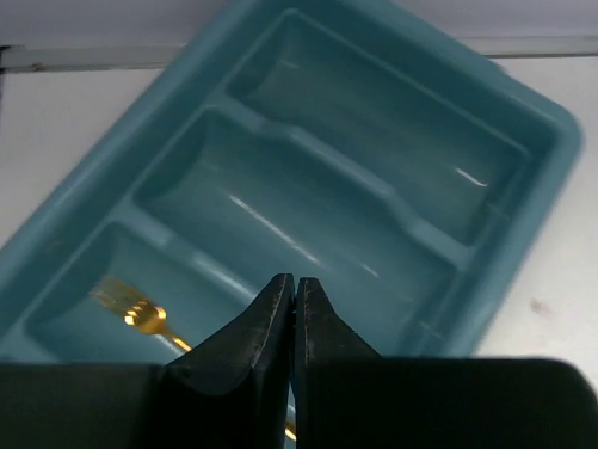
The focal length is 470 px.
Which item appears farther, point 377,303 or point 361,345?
point 377,303

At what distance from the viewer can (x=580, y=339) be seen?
394 millimetres

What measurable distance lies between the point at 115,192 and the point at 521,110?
31.8 centimetres

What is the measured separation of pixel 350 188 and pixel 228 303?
0.13 metres

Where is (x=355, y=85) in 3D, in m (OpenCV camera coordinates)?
(0.052, -0.128, 0.429)

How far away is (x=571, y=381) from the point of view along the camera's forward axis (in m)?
0.03

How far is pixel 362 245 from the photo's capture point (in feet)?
1.26

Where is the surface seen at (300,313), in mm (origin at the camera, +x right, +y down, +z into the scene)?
(0, 21, 109)

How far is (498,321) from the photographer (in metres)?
0.40

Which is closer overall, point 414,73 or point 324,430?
point 324,430

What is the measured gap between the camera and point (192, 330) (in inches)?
14.67

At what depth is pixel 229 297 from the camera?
0.34 meters

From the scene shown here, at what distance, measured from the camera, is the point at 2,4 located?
420 millimetres

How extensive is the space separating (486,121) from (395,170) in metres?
0.09

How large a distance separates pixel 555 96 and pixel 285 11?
0.937ft

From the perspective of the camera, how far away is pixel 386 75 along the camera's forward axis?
1.354 feet

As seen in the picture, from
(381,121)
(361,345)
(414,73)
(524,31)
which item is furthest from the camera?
(524,31)

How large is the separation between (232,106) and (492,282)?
0.802 ft

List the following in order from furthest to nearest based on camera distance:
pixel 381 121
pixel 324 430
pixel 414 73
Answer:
pixel 381 121
pixel 414 73
pixel 324 430

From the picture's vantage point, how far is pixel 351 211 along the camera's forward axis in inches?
14.99

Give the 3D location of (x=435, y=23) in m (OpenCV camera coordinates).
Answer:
(0.138, -0.203, 0.467)

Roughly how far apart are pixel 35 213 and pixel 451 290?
30.2 centimetres

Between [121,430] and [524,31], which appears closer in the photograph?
[121,430]
